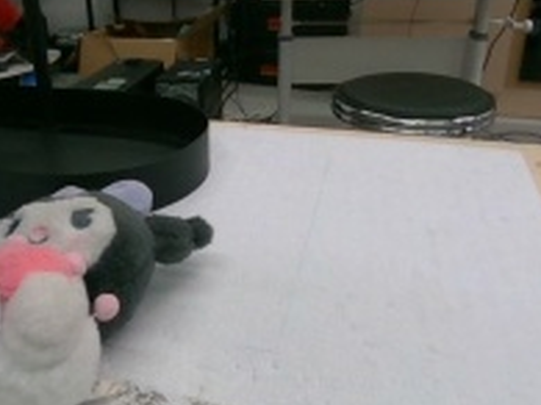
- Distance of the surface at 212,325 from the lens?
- Close to 24.7 cm.
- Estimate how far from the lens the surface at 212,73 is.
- Close to 190.5 cm.
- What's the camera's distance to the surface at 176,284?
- Somewhere near 27.2 cm.
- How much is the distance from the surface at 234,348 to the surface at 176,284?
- They're about 5.1 cm apart.
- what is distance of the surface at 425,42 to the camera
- Maybe 190.4 cm.
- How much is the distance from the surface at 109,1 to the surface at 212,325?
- 337.5 cm
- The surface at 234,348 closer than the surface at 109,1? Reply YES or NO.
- YES
